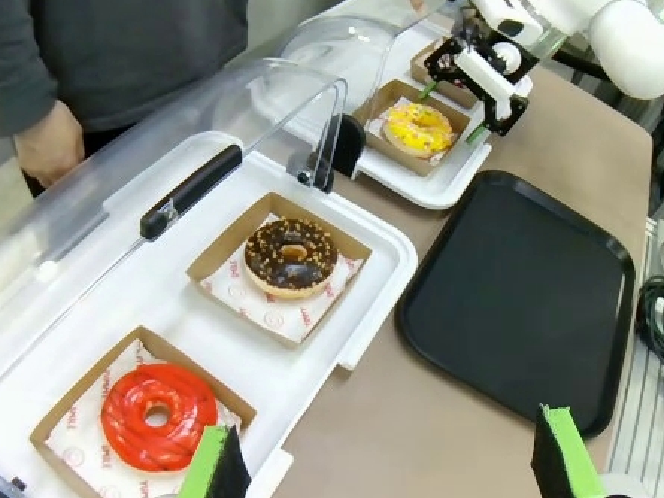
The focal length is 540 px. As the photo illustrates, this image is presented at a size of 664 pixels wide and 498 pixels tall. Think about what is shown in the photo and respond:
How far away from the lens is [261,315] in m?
0.507

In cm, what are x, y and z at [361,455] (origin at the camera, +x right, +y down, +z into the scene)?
(2.5, 17.9, 44.6)

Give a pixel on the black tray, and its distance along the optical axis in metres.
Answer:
[521,291], 0.611 metres

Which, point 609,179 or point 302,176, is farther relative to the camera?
point 609,179

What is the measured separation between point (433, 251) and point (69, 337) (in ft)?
1.304

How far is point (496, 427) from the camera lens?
1.602 ft

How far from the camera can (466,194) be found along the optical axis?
0.688 metres

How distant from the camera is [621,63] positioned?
53.8 centimetres

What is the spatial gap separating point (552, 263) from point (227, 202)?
40.8 centimetres

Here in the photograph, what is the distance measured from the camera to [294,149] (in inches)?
25.59

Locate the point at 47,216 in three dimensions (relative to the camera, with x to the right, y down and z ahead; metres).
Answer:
(-0.208, -0.025, 0.357)

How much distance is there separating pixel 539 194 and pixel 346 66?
33.1cm

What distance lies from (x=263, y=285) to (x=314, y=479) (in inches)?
7.29

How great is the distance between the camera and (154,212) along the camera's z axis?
309 mm

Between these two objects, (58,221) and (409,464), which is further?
(409,464)

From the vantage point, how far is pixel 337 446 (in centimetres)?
44.9

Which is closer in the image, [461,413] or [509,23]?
[461,413]

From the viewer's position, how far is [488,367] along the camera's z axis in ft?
1.754
